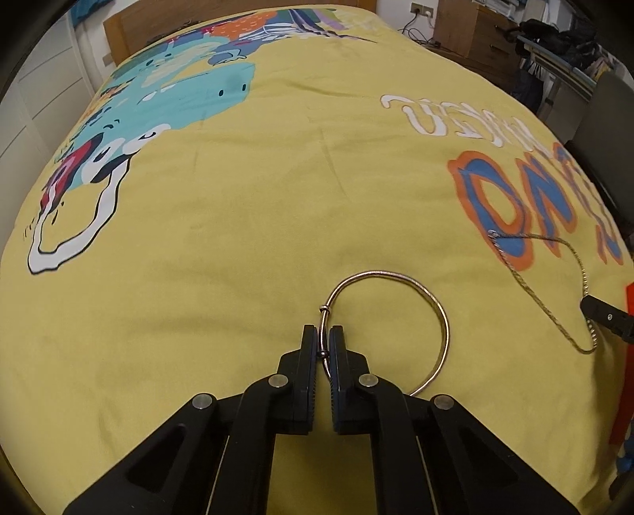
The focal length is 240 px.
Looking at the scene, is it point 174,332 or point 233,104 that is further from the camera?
point 233,104

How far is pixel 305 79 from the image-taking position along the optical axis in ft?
0.851

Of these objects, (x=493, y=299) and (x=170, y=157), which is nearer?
(x=493, y=299)

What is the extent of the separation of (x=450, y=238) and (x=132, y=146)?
34.0 cm

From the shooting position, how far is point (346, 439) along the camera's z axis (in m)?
0.089

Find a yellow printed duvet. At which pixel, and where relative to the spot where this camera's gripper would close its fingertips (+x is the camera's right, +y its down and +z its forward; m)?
(253, 221), offset (-0.041, -0.064, 0.010)

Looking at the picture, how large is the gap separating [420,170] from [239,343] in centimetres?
16.7

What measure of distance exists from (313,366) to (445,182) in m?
0.156

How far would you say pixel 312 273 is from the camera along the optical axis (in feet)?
0.414

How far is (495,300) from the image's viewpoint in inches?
4.62

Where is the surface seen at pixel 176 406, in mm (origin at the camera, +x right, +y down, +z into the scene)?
(-75, 70, 94)

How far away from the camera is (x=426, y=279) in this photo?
0.406 ft

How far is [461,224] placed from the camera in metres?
0.141

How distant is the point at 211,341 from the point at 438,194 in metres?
0.169

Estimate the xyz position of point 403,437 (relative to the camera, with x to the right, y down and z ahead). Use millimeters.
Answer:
(21, 43, 50)

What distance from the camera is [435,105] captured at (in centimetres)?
22.8

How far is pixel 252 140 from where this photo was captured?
0.587 ft

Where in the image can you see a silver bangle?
[440, 312]

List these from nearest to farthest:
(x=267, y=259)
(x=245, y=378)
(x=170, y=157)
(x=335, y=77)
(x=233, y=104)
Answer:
(x=245, y=378) < (x=267, y=259) < (x=170, y=157) < (x=233, y=104) < (x=335, y=77)
